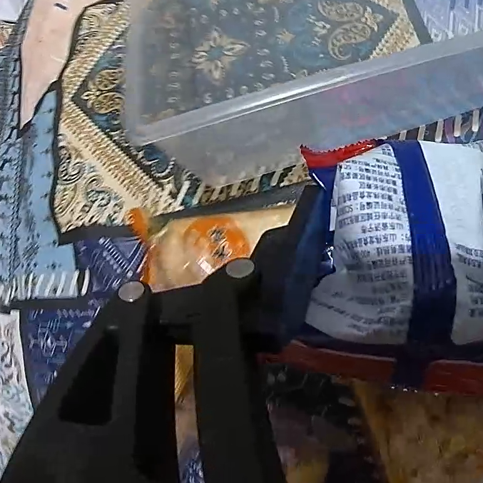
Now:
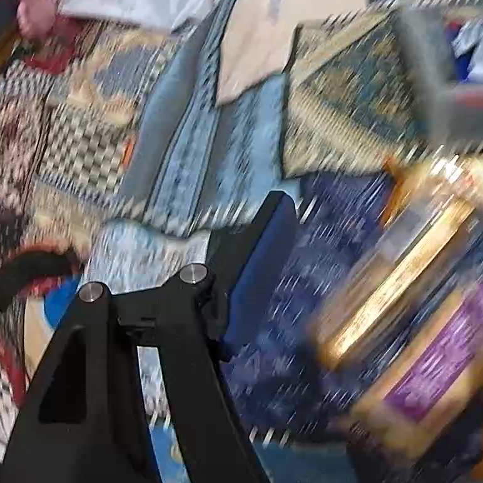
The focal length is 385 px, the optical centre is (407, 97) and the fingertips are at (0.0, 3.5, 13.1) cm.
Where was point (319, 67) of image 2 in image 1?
[90, 69]
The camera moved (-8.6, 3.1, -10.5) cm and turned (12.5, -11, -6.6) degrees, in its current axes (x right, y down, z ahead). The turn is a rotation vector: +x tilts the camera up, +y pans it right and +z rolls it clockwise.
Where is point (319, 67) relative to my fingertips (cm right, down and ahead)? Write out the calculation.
Match in image 1: (90, 69)
Lens distortion: too large to triangulate
Depth by eye: about 32.8 cm
Right of the camera: about -7.7 cm
Down from the camera: about -2.7 cm
From the fingertips = (right, down, depth) - fingertips = (-7.7, -2.7, 32.8) - (0.0, 3.5, 13.1) = (-7.7, -6.2, 19.7) cm
Would closing now pinch that exact spot? no
